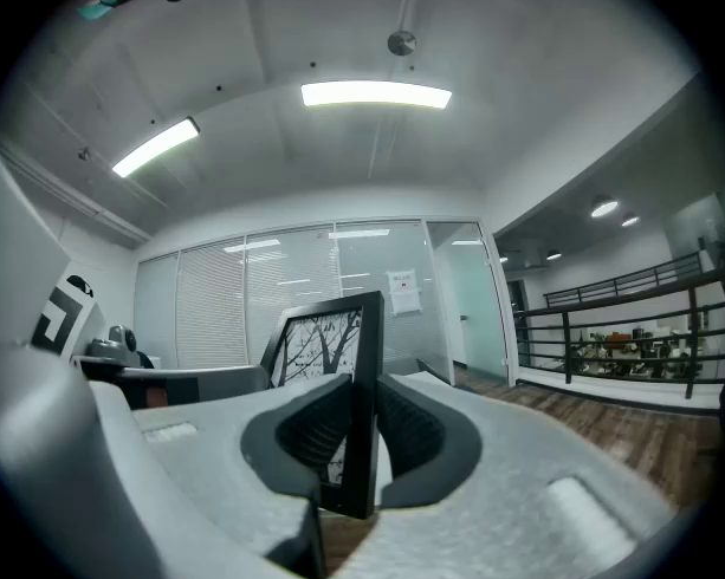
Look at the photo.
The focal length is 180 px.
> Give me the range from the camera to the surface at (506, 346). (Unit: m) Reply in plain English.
From where the picture was taken, the surface at (506, 346) is about 2.146 metres away.
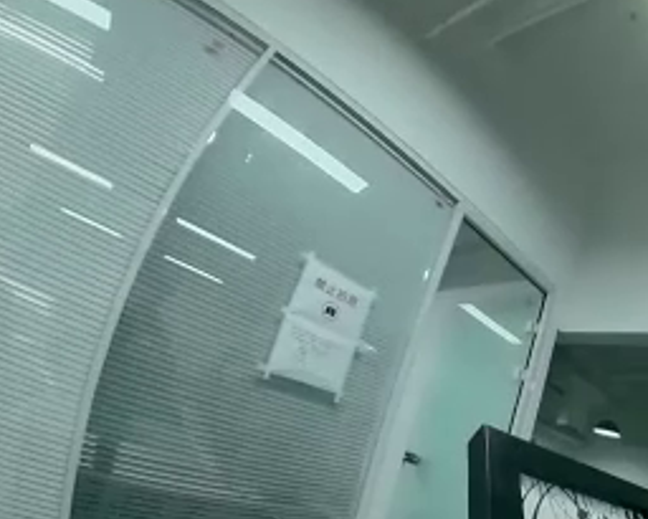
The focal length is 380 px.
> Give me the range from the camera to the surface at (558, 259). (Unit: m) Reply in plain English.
From where the picture was taken, the surface at (558, 259) is about 2.402 metres away.
